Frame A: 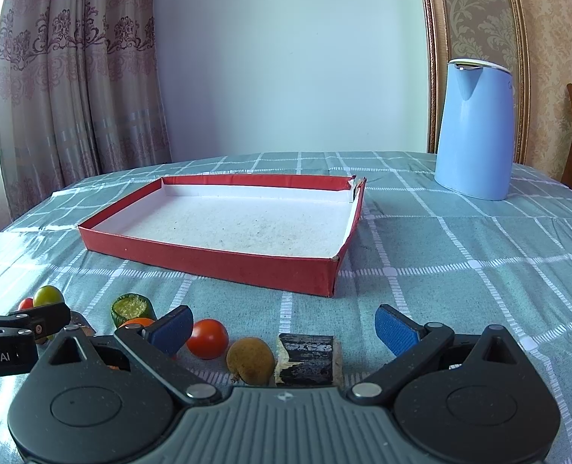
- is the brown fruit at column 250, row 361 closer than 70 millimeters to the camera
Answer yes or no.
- no
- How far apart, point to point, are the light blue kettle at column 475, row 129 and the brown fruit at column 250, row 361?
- I get 449 millimeters.
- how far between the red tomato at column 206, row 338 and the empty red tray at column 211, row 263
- Estimated: 80 millimeters.
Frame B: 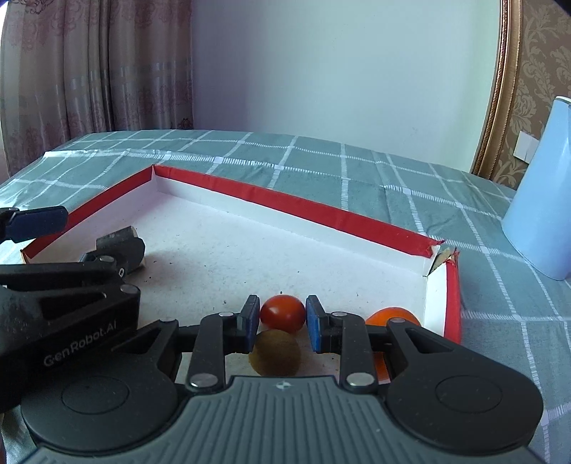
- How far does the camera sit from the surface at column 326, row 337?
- I'd say 95 millimeters.
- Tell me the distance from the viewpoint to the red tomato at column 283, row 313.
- Estimated at 136 millimeters.
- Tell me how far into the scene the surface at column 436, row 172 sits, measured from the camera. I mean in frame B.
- Roughly 437 millimeters.
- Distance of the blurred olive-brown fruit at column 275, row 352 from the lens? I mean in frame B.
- About 129 millimeters.
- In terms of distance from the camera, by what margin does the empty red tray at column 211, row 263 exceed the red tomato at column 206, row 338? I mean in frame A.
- 68 millimeters behind.
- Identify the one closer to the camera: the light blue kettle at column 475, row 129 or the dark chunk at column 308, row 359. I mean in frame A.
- Should be the dark chunk.
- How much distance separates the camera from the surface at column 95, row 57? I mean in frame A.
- The surface at column 95, row 57 sits about 773 millimeters away.
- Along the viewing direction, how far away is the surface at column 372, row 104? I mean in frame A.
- Depth: 984 millimeters.
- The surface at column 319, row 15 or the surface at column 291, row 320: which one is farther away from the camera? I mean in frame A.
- Probably the surface at column 319, row 15.
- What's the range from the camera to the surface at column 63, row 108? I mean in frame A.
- Looks like 709 millimeters.
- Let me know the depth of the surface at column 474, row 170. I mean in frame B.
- Its depth is about 675 millimeters.
